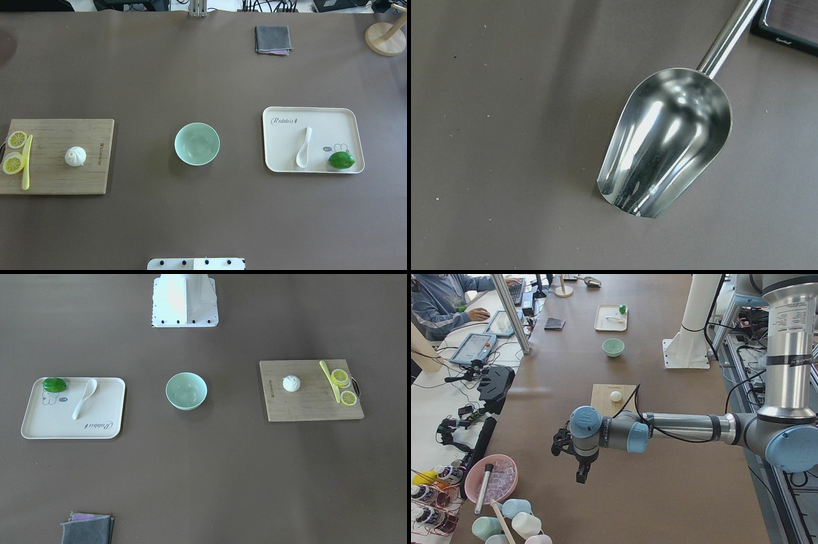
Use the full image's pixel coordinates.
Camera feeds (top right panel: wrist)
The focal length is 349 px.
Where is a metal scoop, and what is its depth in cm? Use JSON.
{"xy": [664, 140], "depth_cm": 32.9}
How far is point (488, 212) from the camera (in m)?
0.344
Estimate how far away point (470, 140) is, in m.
0.347
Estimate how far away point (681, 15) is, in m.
0.361
